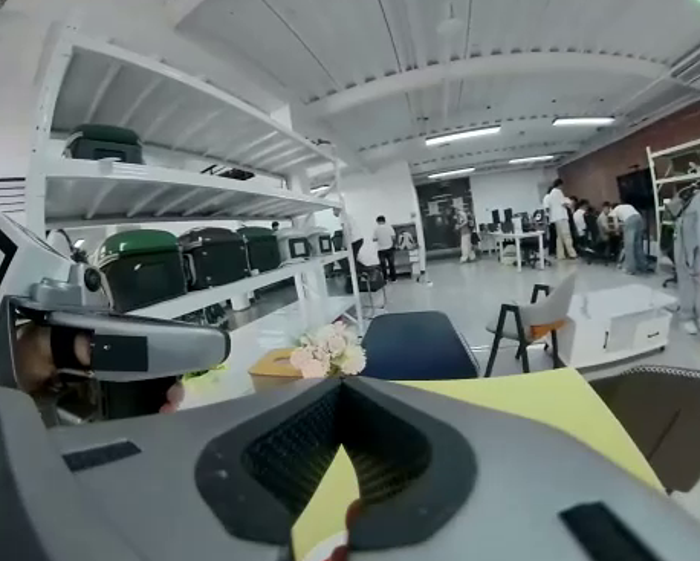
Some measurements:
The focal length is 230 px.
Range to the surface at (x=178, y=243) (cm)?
~69.1 cm
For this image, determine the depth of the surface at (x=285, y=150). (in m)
~1.530 m
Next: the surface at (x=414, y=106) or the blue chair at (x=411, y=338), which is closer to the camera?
The blue chair at (x=411, y=338)
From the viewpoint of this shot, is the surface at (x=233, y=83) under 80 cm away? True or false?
False
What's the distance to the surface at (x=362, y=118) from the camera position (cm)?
~308.9 cm
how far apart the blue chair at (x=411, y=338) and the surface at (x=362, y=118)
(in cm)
~354.1 cm
